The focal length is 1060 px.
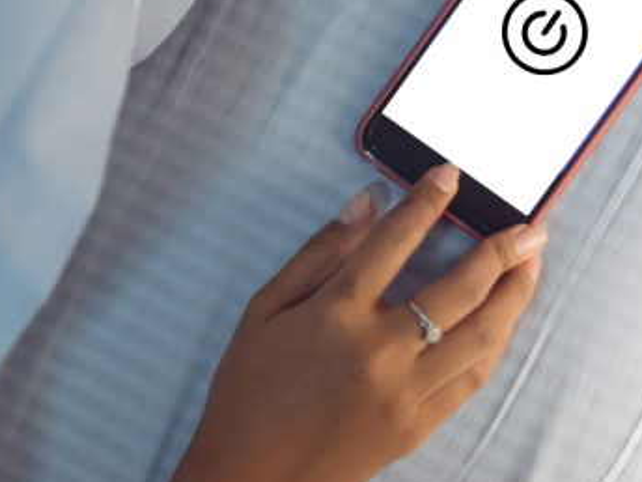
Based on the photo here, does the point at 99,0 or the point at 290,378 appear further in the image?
the point at 290,378

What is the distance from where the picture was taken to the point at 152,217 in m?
0.62

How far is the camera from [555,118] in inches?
25.9

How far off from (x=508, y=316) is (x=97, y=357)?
23 centimetres

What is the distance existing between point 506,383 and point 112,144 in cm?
26

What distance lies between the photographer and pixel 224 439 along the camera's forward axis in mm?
591

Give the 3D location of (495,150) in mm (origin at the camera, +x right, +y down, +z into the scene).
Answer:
(96, -53, 647)

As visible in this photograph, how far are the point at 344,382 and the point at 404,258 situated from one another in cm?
7

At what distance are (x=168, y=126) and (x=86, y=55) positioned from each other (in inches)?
6.0

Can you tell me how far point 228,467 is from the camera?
588 millimetres

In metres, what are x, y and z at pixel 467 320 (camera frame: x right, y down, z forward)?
(0.08, 0.04, 0.63)

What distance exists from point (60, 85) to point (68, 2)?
4cm

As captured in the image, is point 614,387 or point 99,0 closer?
point 99,0

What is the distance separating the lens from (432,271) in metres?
0.65

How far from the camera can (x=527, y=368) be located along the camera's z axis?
653mm

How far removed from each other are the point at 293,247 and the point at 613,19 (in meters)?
0.23

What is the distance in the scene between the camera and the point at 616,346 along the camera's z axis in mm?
666

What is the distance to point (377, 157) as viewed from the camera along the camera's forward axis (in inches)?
25.1

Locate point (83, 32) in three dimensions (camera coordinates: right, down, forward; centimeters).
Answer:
(-11, -10, 48)

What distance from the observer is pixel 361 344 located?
1.99 feet
